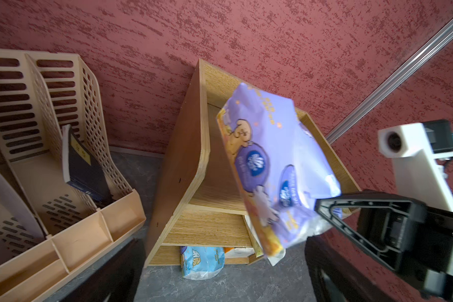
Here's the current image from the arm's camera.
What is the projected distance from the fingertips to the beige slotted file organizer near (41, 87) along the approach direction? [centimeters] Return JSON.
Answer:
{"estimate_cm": 26.6}
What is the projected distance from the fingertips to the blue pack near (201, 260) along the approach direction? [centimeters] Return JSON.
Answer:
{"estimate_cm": 20.5}
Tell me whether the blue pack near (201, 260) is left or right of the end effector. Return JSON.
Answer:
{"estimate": "left"}
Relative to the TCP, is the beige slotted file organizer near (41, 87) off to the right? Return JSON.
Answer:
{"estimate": false}
